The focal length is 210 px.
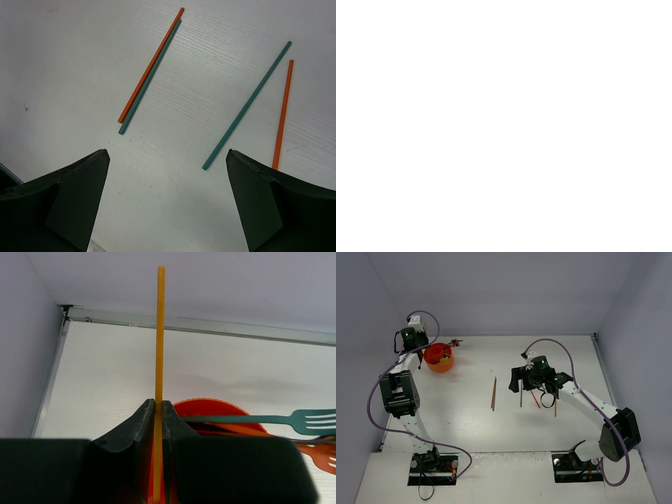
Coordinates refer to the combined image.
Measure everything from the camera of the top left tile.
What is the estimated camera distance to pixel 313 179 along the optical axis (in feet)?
0.782

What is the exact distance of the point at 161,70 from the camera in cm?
29.6

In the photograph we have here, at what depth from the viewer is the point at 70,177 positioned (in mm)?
93

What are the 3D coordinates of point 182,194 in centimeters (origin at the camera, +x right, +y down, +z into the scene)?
(2.3, 9.9, 29.5)

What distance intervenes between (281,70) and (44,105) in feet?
1.269

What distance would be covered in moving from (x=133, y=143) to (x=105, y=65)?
13.1 cm

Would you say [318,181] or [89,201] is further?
[318,181]

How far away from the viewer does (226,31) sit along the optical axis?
263mm

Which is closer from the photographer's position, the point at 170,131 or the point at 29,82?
the point at 170,131

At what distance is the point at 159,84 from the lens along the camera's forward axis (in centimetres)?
29.8

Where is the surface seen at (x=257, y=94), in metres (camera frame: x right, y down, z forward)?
(0.113, -0.038, 0.255)

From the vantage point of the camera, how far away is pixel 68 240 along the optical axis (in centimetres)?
9.1

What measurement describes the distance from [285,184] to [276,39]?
0.730 feet

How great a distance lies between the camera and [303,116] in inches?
9.40

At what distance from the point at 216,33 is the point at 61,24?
0.879 ft

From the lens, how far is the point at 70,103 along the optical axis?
0.356 metres

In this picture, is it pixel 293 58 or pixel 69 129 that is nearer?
pixel 293 58

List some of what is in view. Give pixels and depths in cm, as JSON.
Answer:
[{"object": "single teal chopstick", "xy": [246, 105], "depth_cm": 25.7}, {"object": "orange chopstick", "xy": [151, 63], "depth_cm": 29.9}]
